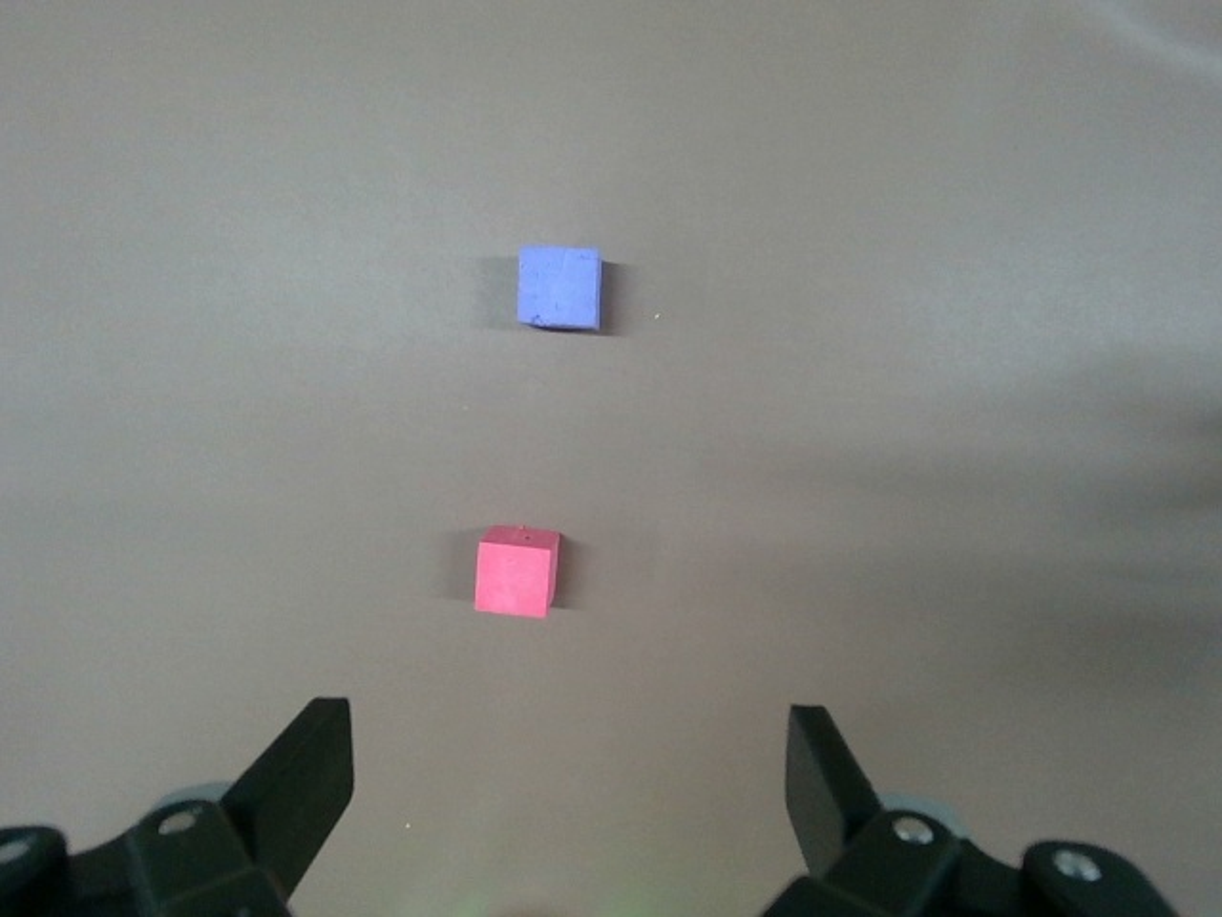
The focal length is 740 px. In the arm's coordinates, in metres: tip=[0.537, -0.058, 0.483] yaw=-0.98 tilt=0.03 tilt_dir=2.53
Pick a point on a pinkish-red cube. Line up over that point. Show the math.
Pinkish-red cube: pixel (516, 564)
Going straight down, the gripper lands at: (624, 481)
Offset right in the image ≈ -0.088 m
Offset up in the image ≈ -0.060 m
Image right, in the arm's axes = (cos(yaw), sin(yaw)) = (cos(-0.98), sin(-0.98)) = (0.557, -0.830)
Image up, in the arm's axes = (-sin(yaw), cos(yaw)) = (0.830, 0.557)
Move = offset right * image right + offset up * image up = -0.088 * (0.557, -0.830) + (-0.060) * (0.830, 0.557) = (-0.099, 0.040) m
Goal = tip + move = (0.537, -0.058) + (-0.099, 0.040) = (0.438, -0.018) m
Distance to move = sqrt((-0.099)^2 + 0.040^2) = 0.107 m
Lined up to begin with (within 0.02 m)? 0.107 >= 0.02, so no
